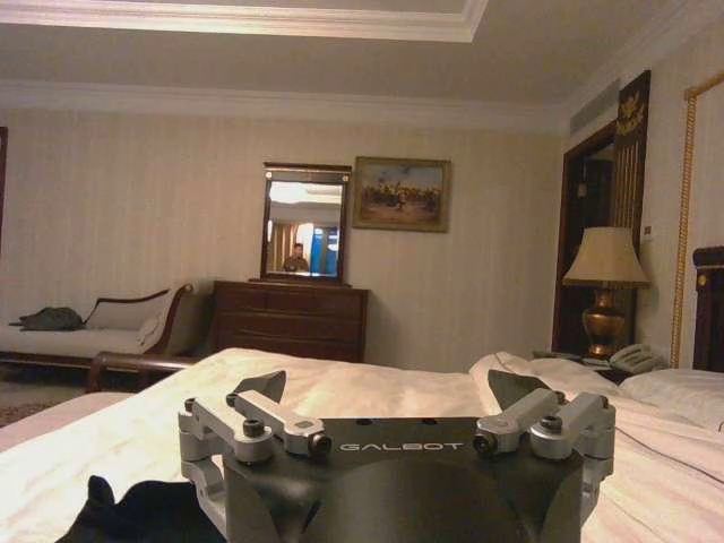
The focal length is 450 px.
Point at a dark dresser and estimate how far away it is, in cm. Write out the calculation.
Location: (312, 321)
Opposite edges: (214, 315), (364, 325)
Apparent size = √((364 − 214)² + (325 − 315)²) = 150 px
Actual size ≈ 109.7 cm
Depth = focal length × actual size / apparent size = 450 × 109.7 / 150 = 329.1 cm
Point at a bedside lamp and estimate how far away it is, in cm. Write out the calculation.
Location: (606, 265)
Opposite edges: (587, 228), (621, 329)
Apparent size = √((621 − 587)² + (329 − 228)²) = 107 px
Actual size ≈ 56.3 cm
Depth = focal length × actual size / apparent size = 450 × 56.3 / 107 = 236.8 cm
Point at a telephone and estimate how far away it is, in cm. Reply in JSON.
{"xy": [635, 359], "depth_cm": 205.6}
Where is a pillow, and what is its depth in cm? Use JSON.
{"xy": [690, 393], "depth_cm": 143.3}
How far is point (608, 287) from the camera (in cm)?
235.6
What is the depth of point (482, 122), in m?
3.638
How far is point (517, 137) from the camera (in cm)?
362.9
